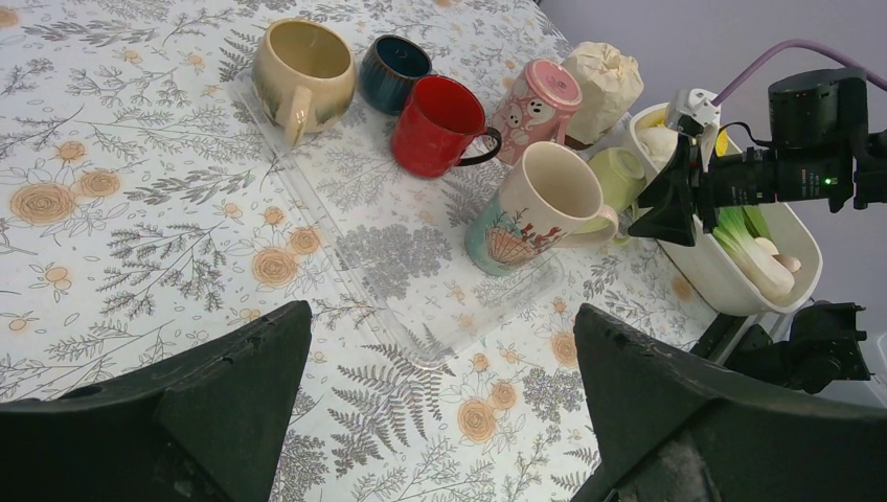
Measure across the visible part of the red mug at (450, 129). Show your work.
Real span: about 11.1 cm
Edges: (428, 177), (469, 90)
Span in the image = sqrt((469 - 428)^2 + (177 - 90)^2) = 96 px
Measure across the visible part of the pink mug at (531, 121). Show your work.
Real span: about 13.8 cm
Edges: (508, 163), (563, 68)
Span in the image = sqrt((563 - 508)^2 + (163 - 68)^2) = 110 px
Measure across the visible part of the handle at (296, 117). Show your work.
Real span: about 5.7 cm
Edges: (289, 146), (305, 87)
Span in the image = sqrt((305 - 289)^2 + (146 - 87)^2) = 61 px
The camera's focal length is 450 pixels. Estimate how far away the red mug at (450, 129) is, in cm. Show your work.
Distance = focal length * real span / span in the image = 450 * 11.1 / 96 = 52.0 cm
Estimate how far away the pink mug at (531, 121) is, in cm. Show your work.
Distance = focal length * real span / span in the image = 450 * 13.8 / 110 = 56.5 cm
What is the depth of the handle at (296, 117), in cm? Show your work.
Distance = focal length * real span / span in the image = 450 * 5.7 / 61 = 42.0 cm
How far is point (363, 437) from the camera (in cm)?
37.7
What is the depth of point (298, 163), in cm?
47.9
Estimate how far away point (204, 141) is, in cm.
44.4
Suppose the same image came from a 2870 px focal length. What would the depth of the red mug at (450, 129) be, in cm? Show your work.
Distance = focal length * real span / span in the image = 2870 * 11.1 / 96 = 331.8 cm
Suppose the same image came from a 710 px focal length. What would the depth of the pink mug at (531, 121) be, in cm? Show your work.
Distance = focal length * real span / span in the image = 710 * 13.8 / 110 = 89.1 cm
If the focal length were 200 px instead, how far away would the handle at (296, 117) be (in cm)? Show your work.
Distance = focal length * real span / span in the image = 200 * 5.7 / 61 = 18.7 cm
